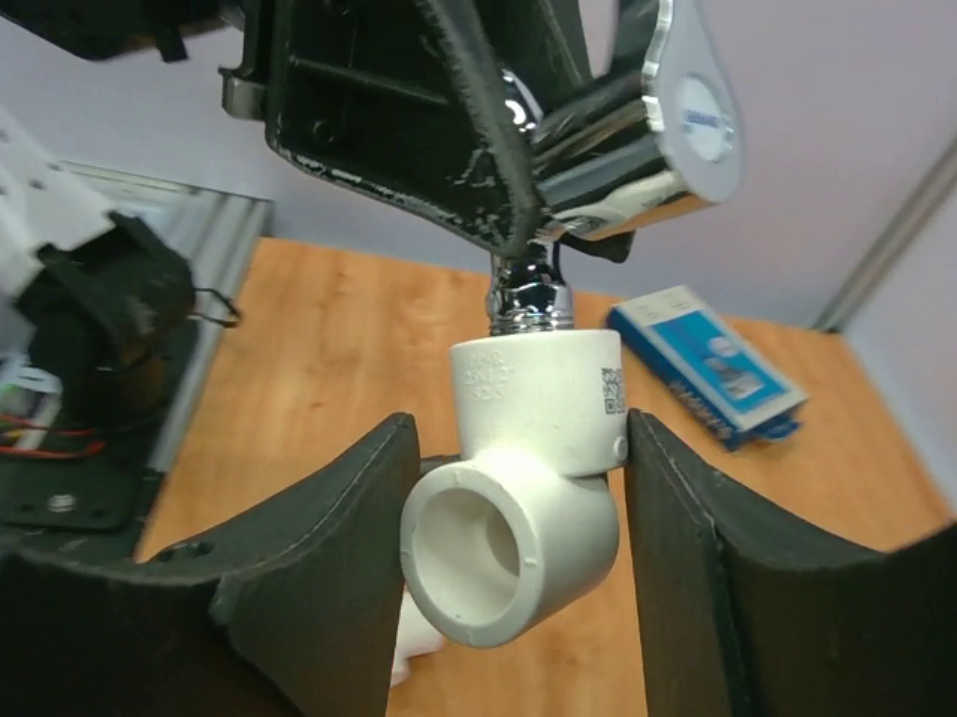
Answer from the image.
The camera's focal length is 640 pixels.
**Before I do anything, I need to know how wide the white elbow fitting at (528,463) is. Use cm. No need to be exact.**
~4 cm

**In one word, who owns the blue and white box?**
Unknown

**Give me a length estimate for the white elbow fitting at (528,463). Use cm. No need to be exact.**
~6 cm

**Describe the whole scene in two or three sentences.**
Two dark gripper fingers are on either side of a white plastic pipe fitting, which meets a shiny chrome part held by a black clamp-like device above. Behind them is a wood-look surface with a blue and white box on it. Pale walls, metal rails and some blurry equipment with wires fill the rest of the view.

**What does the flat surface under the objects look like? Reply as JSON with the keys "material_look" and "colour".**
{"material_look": "wood", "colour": "light orange-brown"}

